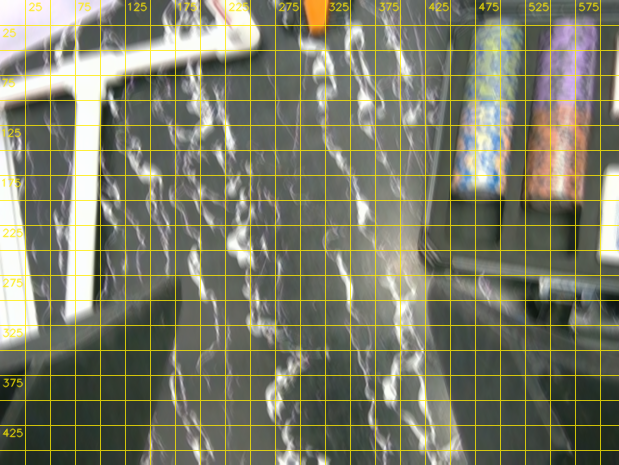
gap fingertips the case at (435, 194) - 8.3 in
